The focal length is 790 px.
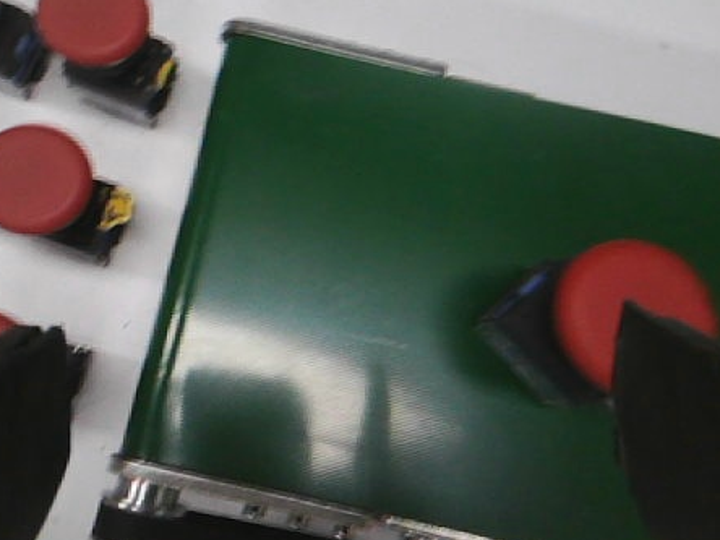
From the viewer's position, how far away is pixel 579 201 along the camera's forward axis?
27.5 cm

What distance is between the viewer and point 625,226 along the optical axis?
0.902 feet

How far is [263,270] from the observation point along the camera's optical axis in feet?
0.856

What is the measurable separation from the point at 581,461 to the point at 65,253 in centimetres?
20.2

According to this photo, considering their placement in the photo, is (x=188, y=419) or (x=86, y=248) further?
(x=86, y=248)

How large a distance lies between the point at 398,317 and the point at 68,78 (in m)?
0.158

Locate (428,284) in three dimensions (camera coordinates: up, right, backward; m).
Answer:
(-0.005, 0.023, -0.265)

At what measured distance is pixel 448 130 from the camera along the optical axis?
10.77 inches

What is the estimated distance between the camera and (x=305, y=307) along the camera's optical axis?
260mm

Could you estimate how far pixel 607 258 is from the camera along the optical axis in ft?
0.679

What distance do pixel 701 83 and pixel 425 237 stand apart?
0.180m

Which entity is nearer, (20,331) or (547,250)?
(20,331)

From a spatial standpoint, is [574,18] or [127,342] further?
[574,18]

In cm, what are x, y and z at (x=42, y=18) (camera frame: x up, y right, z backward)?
(8.4, -10.6, -25.9)

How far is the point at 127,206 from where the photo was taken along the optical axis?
0.959ft

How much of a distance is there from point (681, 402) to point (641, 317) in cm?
1.4

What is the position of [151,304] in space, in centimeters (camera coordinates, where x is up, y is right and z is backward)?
(-1.4, -8.4, -32.1)

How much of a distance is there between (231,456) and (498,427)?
0.084 m

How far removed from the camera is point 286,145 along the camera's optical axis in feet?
0.877

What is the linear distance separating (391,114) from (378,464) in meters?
0.115

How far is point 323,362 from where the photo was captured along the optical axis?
0.258 m

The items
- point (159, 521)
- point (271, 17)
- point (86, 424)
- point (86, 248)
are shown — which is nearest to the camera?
point (159, 521)

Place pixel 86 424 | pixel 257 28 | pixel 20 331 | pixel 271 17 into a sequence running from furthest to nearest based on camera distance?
pixel 271 17
pixel 86 424
pixel 257 28
pixel 20 331
